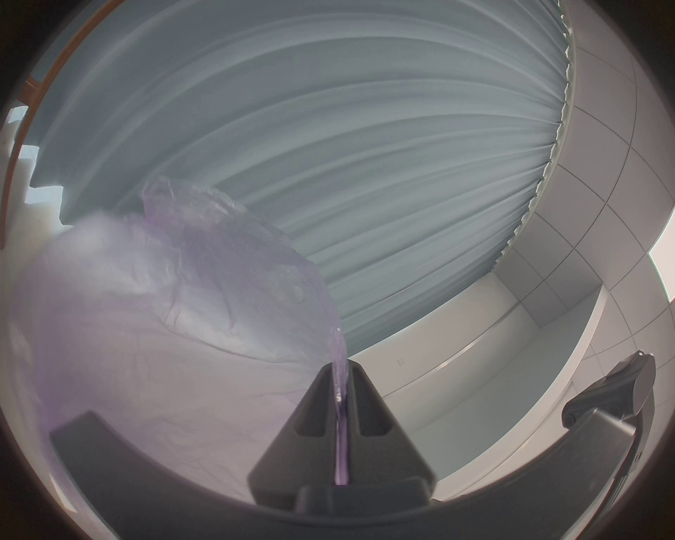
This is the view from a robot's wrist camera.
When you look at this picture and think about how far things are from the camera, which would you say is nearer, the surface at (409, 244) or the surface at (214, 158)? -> The surface at (214, 158)
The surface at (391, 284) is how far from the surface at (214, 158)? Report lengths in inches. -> Roughly 39.5 inches
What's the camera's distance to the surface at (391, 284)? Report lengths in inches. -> Roughly 41.5 inches
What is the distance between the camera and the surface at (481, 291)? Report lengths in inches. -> Roughly 75.9 inches
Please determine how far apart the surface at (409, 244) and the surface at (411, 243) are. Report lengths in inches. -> Roughly 0.4 inches
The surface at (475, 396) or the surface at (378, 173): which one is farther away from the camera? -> The surface at (475, 396)
